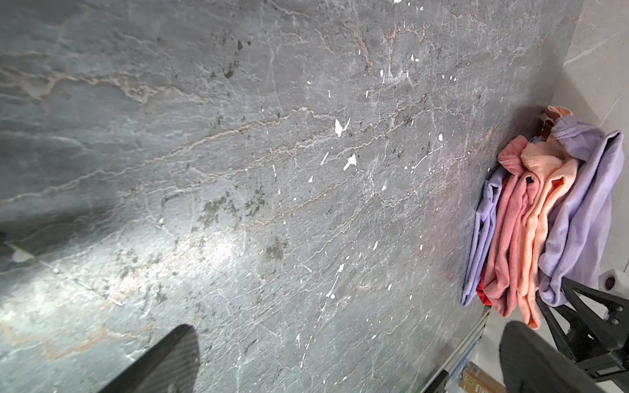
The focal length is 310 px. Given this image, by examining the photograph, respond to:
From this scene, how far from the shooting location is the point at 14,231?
0.326ft

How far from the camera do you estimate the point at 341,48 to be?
0.149 m

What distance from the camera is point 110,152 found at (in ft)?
0.347

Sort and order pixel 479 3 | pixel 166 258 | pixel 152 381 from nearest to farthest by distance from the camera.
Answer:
pixel 152 381 → pixel 166 258 → pixel 479 3

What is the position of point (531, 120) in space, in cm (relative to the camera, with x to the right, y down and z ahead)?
(33.3, -10.8, 43.1)

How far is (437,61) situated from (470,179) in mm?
165

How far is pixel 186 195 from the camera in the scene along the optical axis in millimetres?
127

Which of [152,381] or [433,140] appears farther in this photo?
[433,140]

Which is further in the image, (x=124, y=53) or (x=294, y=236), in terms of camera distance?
(x=294, y=236)

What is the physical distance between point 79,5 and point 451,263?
0.393m

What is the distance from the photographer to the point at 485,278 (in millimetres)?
410

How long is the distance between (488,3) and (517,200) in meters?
0.223

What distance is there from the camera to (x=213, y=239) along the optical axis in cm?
14.2

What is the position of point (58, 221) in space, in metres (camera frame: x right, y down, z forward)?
(-0.076, 0.006, 0.105)

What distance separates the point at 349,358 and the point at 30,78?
0.257 meters

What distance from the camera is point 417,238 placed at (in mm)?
283

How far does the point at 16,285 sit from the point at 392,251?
0.216m

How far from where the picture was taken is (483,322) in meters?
0.647

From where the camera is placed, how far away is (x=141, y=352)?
139mm

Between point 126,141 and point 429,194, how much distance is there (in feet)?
0.761

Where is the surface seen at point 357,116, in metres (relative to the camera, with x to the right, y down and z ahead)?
(0.026, -0.043, 0.175)

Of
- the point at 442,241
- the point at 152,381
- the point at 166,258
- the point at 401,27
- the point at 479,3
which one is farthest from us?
the point at 442,241

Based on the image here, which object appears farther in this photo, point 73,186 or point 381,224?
point 381,224
